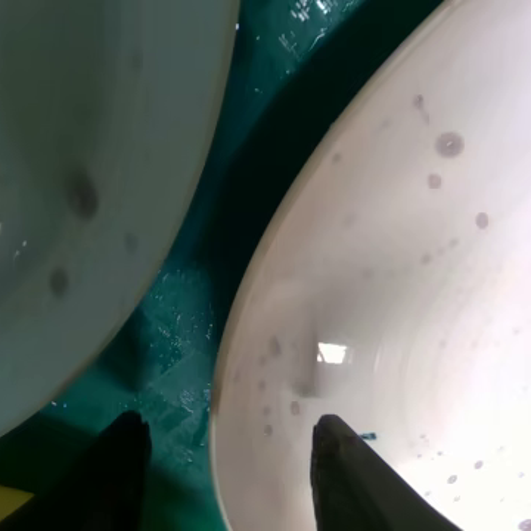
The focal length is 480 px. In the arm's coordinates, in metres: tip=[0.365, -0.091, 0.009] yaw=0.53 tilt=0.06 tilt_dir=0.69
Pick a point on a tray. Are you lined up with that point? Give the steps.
Tray: at (201, 280)
Where the gripper would land: (224, 407)
Gap right in the image ≈ -0.004 m
Gap up in the image ≈ 0.028 m
Image right, in the arm's axes = (cos(yaw), sin(yaw)) = (cos(0.53), sin(0.53)) = (0.863, 0.506)
Image up, in the arm's axes = (-sin(yaw), cos(yaw)) = (-0.506, 0.863)
Move = gap right × image right + gap up × image up = -0.004 × (0.863, 0.506) + 0.028 × (-0.506, 0.863) = (-0.018, 0.022) m
New position = tip + move = (0.365, -0.091) + (-0.018, 0.022) = (0.347, -0.069) m
Distance to move = √((-0.018)² + 0.022²) = 0.028 m
Lined up (within 0.02 m)? 0.028 ≥ 0.02, so no
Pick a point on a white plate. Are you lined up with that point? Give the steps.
White plate: at (494, 266)
Where the gripper would land: (224, 407)
Gap right in the image ≈ 0.057 m
Gap up in the image ≈ 0.029 m
Image right, in the arm's axes = (cos(yaw), sin(yaw)) = (cos(0.53), sin(0.53)) = (0.863, 0.506)
Image up, in the arm's axes = (-sin(yaw), cos(yaw)) = (-0.506, 0.863)
Move = gap right × image right + gap up × image up = 0.057 × (0.863, 0.506) + 0.029 × (-0.506, 0.863) = (0.035, 0.054) m
New position = tip + move = (0.365, -0.091) + (0.035, 0.054) = (0.400, -0.037) m
Distance to move = √(0.035² + 0.054²) = 0.064 m
Lined up (within 0.02 m)? 0.064 ≥ 0.02, so no
